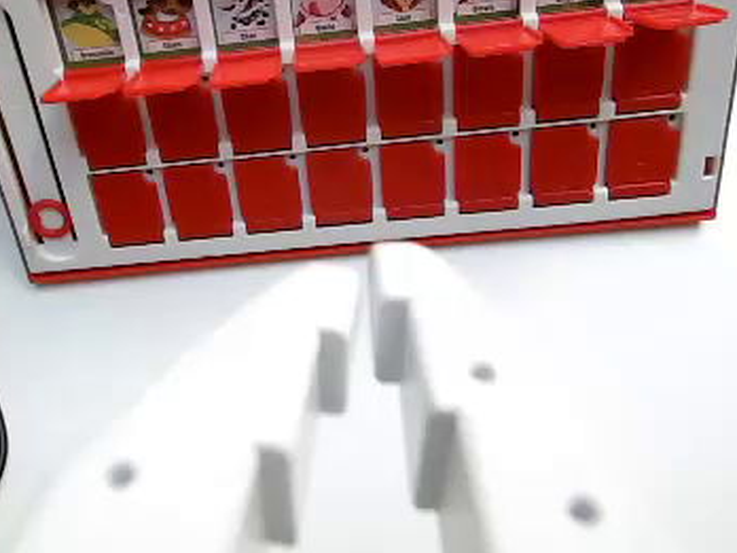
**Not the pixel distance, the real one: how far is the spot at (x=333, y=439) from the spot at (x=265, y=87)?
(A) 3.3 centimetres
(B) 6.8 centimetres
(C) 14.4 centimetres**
(C)

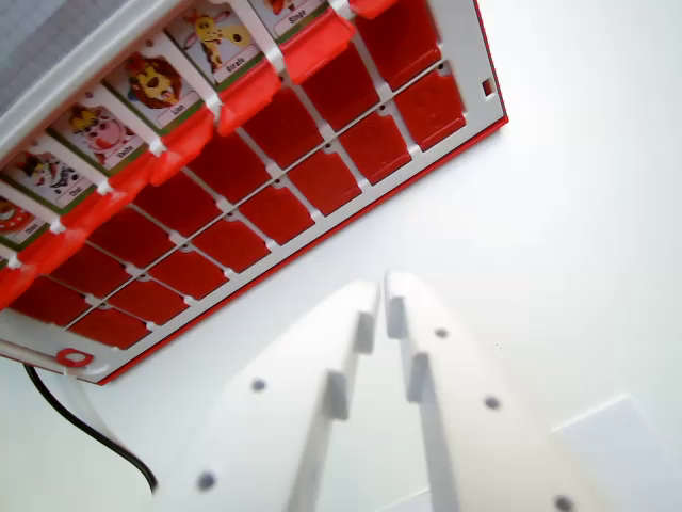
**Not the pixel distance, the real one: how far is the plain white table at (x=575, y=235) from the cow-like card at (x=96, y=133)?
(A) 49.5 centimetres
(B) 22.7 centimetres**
(B)

